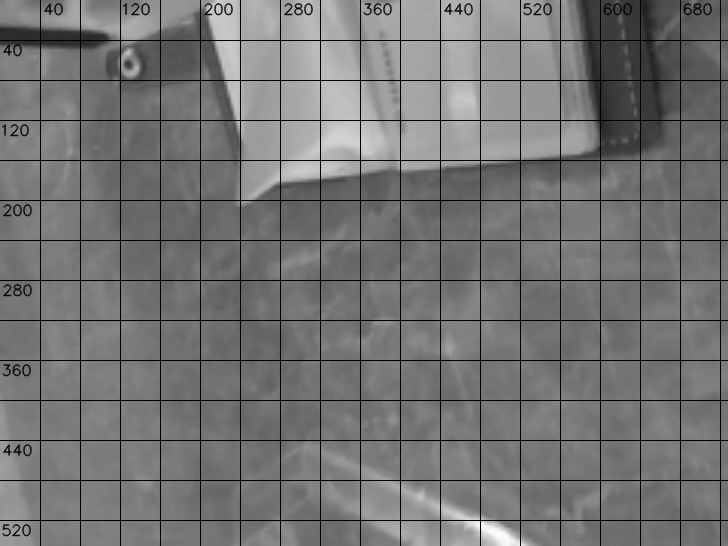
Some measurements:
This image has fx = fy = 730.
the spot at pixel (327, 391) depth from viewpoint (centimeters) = 25.2
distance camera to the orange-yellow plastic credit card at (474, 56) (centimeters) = 15.1
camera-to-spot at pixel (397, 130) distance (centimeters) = 17.4
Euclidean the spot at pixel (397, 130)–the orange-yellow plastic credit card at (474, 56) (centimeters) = 3.0
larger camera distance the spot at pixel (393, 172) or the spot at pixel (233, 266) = spot at pixel (233, 266)
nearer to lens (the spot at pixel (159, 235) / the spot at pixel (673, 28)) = spot at pixel (673, 28)
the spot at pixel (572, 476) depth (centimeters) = 17.3
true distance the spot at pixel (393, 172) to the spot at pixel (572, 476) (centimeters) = 8.9
